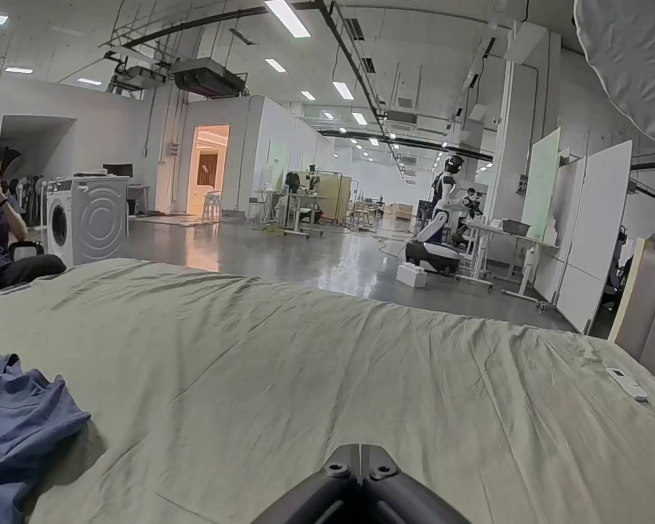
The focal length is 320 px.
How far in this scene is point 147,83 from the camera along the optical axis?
610.9cm

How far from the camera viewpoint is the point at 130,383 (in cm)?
40.1

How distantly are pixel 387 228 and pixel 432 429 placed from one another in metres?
6.651

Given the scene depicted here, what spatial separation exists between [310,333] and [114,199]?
2.520m

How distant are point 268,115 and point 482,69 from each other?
16.003 ft

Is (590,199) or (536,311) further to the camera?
(536,311)

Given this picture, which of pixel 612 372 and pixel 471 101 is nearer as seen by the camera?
pixel 612 372

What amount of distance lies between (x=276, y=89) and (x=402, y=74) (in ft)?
10.202

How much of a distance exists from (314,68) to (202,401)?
7991mm

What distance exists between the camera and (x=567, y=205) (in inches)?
115.79

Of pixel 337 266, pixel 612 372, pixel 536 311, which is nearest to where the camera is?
pixel 612 372

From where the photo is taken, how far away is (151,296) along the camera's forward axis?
76.8 centimetres

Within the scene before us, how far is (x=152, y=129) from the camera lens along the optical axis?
651.7 cm

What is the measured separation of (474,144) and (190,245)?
20.647 ft

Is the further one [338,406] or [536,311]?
[536,311]

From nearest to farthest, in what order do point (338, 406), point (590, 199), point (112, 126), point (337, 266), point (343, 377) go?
1. point (338, 406)
2. point (343, 377)
3. point (590, 199)
4. point (337, 266)
5. point (112, 126)

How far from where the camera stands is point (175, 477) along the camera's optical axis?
0.255 m

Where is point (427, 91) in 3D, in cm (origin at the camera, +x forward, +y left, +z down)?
(694.9, -231.7, -434.0)

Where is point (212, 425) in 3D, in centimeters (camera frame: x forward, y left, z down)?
(34.7, 15.2, 19.9)

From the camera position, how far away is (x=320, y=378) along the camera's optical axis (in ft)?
1.591

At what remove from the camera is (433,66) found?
20.444 ft

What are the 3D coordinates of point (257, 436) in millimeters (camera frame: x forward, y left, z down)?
(340, 91, 208)

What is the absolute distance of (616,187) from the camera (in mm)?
1839
